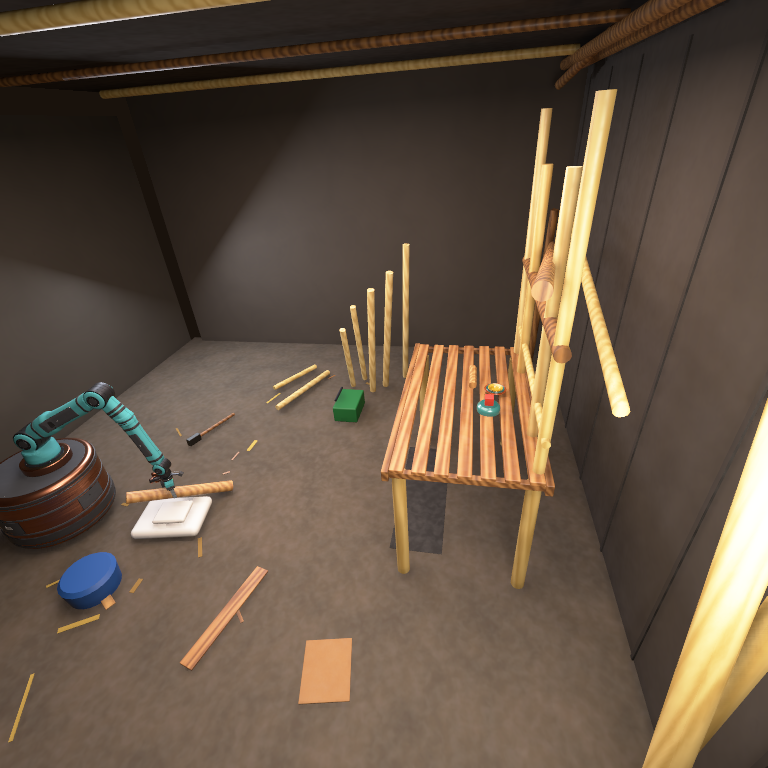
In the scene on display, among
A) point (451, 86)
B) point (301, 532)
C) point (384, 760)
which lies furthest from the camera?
point (451, 86)

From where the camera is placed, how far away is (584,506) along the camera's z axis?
8.523ft

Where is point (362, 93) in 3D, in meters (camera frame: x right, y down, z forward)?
(-0.177, -2.390, 3.457)

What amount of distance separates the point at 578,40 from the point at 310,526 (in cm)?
361.5

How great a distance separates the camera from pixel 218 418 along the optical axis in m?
3.649

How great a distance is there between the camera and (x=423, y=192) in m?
3.765

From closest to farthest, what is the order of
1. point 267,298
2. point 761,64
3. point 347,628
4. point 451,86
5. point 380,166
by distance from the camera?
1. point 761,64
2. point 347,628
3. point 451,86
4. point 380,166
5. point 267,298

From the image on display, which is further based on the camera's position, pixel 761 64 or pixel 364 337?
pixel 364 337

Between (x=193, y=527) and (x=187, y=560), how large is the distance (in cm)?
19.4

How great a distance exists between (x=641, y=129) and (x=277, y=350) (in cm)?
372.8

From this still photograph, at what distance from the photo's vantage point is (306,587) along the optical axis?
2.248m

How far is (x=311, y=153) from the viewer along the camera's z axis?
148.27 inches

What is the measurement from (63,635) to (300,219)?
140.71 inches

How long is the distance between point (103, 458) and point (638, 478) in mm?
3612

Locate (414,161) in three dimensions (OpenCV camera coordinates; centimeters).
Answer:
(26.5, -193.2, 364.9)

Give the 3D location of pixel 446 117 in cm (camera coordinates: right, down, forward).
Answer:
(51.1, -218.0, 343.8)

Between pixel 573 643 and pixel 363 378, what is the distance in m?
2.620

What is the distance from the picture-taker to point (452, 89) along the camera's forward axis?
131.22 inches

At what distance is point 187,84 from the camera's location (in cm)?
317.1

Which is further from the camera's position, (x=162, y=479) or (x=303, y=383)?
(x=303, y=383)

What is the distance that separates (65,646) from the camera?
2058 millimetres

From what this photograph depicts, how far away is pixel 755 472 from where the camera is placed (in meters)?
0.766

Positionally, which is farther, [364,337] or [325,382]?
[364,337]
